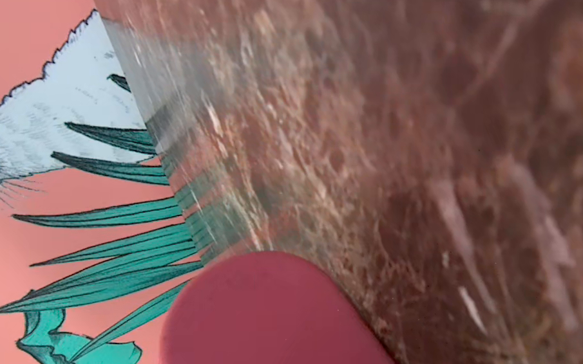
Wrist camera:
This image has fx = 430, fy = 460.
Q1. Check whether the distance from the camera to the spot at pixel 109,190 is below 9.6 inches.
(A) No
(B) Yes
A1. A

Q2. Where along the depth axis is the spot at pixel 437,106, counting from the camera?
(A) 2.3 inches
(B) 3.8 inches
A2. A

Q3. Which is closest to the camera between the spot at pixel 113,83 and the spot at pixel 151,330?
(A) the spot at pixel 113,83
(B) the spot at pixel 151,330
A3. A

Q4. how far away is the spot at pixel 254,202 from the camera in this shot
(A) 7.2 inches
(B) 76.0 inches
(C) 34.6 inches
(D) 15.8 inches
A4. A

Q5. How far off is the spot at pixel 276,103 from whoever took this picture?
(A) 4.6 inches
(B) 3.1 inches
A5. A

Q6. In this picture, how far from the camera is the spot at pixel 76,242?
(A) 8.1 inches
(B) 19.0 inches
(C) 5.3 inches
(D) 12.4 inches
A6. B

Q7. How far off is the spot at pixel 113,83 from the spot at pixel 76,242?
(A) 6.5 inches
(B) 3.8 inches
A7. A

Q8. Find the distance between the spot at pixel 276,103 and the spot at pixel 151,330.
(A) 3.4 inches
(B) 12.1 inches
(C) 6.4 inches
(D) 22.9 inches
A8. D

